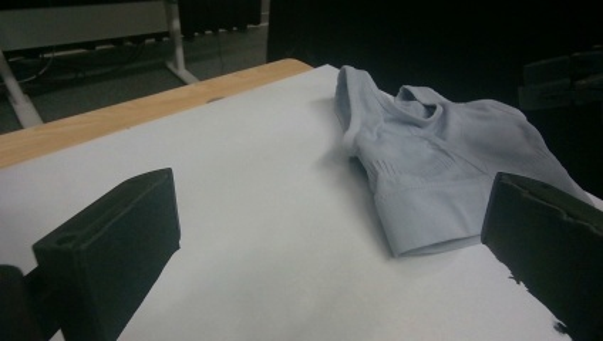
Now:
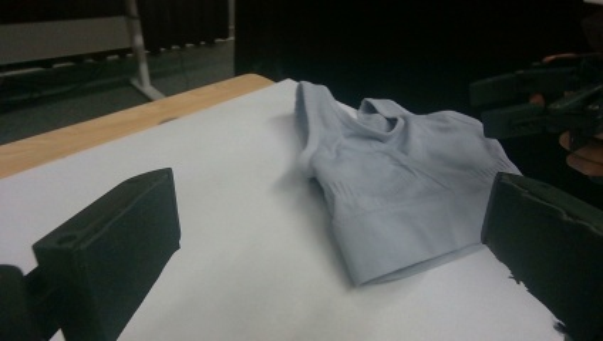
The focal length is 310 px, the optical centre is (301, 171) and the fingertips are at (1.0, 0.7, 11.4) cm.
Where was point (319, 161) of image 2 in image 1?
[362, 141]
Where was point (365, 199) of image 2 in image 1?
[407, 177]
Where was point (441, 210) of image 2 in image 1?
[478, 193]
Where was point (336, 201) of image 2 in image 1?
[379, 177]
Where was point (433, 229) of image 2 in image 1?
[469, 209]
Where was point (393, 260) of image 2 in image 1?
[431, 234]
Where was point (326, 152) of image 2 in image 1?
[368, 134]
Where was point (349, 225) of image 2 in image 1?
[390, 199]
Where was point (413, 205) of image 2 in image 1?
[451, 186]
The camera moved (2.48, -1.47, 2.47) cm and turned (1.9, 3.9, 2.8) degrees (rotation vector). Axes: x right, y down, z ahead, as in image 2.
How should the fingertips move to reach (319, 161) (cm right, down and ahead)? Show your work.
Match in image 1: (362, 141)
Lens distortion: small
With the camera's turn undone = (362, 141) rotated by (-1.9, -3.9, -2.8) degrees = (339, 149)
Shift in x = 339 - 319 = 20 px
Pixels from centre = 339 - 301 = 38 px
Depth = (focal length * move right - pixels from centre * move ahead) / shift = (310 * 2.48 - 38 * 2.47) / 20 = (768.8 - 93.86) / 20 = 674.94 / 20 = 33.7 cm
Right of the camera = (x - centre x) * depth / focal length = (319 - 301) * 33.7 / 310 = 2.0 cm
Down from the camera = (y - centre y) * depth / focal length = (161 - 171) * 33.7 / 310 = -1.1 cm
From the fingertips = (right, down, depth) - fingertips = (2.0, -1.1, 33.7) - (1.0, 0.7, 11.4) = (1.0, -1.8, 22.3) cm
Between the fingers? no
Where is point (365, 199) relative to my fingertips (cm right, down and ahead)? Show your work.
Match in image 1: (407, 177)
Lens distortion: small
With the camera's turn undone = (407, 177) rotated by (-1.9, -3.9, -2.8) degrees = (384, 182)
Shift in x = 384 - 365 = 19 px
Pixels from centre = 384 - 301 = 83 px
Depth = (focal length * move right - pixels from centre * move ahead) / shift = (310 * 2.48 - 83 * 2.47) / 19 = (768.8 - 205.01) / 19 = 563.79 / 19 = 29.7 cm
Right of the camera = (x - centre x) * depth / focal length = (365 - 301) * 29.7 / 310 = 6.1 cm
Down from the camera = (y - centre y) * depth / focal length = (199 - 171) * 29.7 / 310 = 2.7 cm
From the fingertips = (right, down, depth) - fingertips = (6.1, 2.7, 29.7) - (1.0, 0.7, 11.4) = (5.1, 2.0, 18.3) cm
Between the fingers? no
